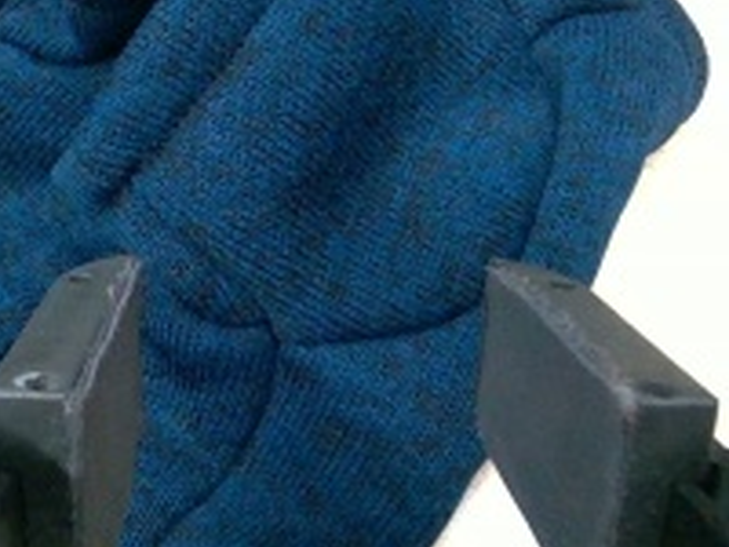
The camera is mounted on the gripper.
what is distance of the point at (373, 111) to the camera
Reply in plain English. From where the picture was taken, the point at (373, 111) is about 156 millimetres away.
What's the distance from my viewpoint to the sweater at (337, 133)? Reply in plain English. Relative to the camera, the sweater at (337, 133) sits at a depth of 151 millimetres.
